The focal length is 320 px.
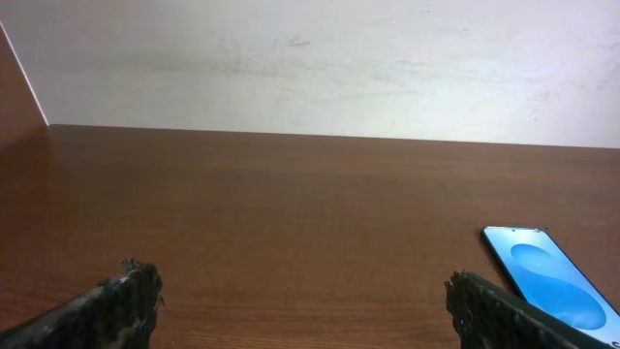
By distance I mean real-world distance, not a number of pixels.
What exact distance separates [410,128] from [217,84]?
0.38 meters

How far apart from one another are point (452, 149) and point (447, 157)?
0.04 metres

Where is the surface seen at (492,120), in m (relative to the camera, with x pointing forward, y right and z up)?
(0.600, 0.350, 0.104)

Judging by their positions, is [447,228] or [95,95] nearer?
[447,228]

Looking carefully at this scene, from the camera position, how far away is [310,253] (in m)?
0.35

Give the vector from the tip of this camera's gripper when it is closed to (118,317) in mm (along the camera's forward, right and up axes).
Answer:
(-18, -47, -2)

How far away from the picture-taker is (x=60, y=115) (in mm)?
646

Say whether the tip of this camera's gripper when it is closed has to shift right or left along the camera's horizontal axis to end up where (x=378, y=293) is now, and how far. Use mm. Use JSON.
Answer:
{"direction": "right", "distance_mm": 66}

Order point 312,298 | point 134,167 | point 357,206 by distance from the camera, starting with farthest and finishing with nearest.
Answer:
point 134,167, point 357,206, point 312,298

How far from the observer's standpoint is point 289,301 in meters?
0.29

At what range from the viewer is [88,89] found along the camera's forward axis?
2.015 ft

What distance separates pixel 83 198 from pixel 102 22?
33.4cm

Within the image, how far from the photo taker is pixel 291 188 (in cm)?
46.1

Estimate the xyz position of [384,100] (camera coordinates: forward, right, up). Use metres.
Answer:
(0.592, 0.139, 0.140)

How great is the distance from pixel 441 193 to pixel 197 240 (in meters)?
0.34

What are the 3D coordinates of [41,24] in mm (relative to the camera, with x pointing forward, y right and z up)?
(560, -483, 269)

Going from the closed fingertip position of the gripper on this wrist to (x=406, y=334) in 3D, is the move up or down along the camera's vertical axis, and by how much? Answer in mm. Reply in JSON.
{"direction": "down", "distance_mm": 102}

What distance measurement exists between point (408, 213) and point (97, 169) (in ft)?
1.56

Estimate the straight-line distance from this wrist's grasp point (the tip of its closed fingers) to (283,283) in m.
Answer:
0.23

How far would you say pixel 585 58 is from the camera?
0.54m

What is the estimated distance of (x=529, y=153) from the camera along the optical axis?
0.58 meters

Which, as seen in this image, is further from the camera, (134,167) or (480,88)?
(480,88)

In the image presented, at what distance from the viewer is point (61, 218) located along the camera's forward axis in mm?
384

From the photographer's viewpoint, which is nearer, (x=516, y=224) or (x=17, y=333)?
(x=17, y=333)

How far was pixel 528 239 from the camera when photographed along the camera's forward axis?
1.183 ft

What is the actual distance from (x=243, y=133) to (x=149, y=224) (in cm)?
29.6

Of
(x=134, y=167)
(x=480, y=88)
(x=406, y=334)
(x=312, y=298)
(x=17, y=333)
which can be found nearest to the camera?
(x=17, y=333)
